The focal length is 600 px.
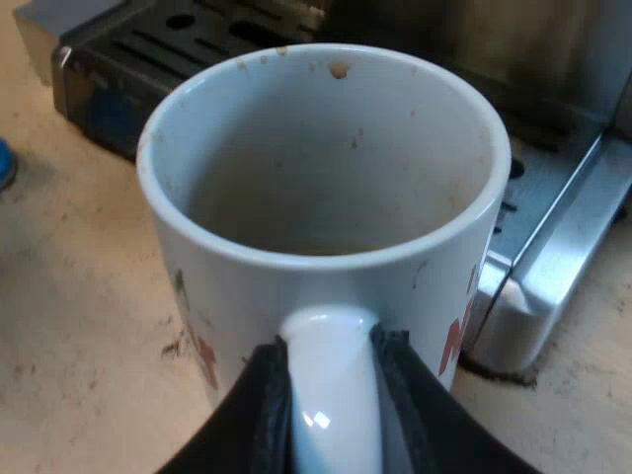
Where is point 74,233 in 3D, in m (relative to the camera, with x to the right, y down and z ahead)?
(-0.149, -0.008, 0.362)

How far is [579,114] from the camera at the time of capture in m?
0.324

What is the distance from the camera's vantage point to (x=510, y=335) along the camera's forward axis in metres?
0.261

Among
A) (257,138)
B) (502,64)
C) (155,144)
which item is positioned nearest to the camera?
(155,144)

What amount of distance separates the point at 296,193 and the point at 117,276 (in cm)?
19.1

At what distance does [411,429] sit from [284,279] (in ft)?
0.127

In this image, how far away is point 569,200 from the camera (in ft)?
0.959

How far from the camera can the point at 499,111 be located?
334mm

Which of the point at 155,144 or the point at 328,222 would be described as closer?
the point at 155,144

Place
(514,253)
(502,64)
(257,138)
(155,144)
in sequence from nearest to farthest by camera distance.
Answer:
(155,144)
(257,138)
(514,253)
(502,64)

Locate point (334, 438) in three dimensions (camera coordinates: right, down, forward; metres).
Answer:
(0.001, 0.030, 0.094)

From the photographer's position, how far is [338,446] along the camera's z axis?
0.304ft

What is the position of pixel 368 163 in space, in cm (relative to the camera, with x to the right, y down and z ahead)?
(1.3, -2.5, 17.6)

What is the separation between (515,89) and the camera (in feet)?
1.107

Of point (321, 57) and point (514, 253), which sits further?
point (514, 253)

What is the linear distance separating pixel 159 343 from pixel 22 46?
13.08 inches

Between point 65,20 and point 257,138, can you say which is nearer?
point 257,138

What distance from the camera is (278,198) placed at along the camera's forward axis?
18.6 centimetres

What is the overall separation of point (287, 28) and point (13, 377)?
0.257 metres

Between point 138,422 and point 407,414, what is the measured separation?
0.229 metres

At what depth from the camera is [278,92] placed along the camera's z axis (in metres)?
0.161

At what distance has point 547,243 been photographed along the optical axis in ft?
0.908

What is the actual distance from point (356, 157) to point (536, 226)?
134 millimetres
